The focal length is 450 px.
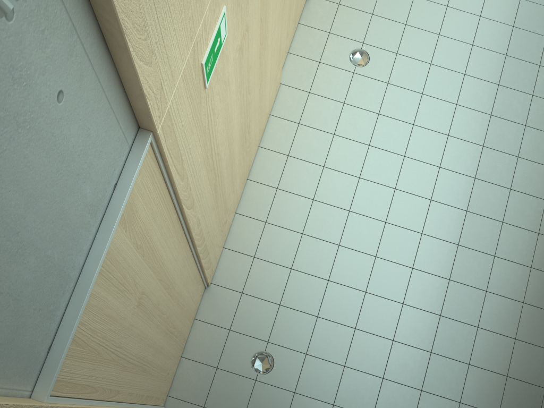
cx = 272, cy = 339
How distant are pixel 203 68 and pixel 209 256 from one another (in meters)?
1.49

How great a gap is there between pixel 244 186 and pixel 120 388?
2258 millimetres

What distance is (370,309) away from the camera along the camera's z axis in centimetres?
371

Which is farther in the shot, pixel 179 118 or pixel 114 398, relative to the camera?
pixel 114 398

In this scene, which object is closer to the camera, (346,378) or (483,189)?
(346,378)

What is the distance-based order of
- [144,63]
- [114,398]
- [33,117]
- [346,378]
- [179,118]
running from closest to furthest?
[33,117] < [144,63] < [179,118] < [114,398] < [346,378]

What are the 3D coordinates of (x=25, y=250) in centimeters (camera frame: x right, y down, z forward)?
(-67, -24, 123)

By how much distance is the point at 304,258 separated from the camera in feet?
12.3

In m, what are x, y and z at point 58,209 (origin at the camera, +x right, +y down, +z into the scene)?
(-0.63, -0.38, 1.33)

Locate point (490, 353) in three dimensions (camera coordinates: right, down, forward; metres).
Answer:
(1.79, 0.11, 3.69)

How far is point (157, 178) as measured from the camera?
190 centimetres

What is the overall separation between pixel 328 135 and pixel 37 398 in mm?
3405

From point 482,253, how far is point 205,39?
9.50 feet

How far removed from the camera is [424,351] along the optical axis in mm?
3673

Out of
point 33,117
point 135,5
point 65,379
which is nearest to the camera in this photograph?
point 33,117

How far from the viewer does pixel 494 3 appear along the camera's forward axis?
14.0 ft

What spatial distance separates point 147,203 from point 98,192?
0.37 meters

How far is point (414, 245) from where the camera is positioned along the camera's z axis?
3820 millimetres

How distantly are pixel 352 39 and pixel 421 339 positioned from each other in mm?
2822

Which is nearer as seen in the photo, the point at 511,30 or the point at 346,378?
the point at 346,378

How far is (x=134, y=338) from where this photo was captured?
226 centimetres

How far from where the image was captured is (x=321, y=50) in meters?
4.09

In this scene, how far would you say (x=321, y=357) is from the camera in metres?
3.63
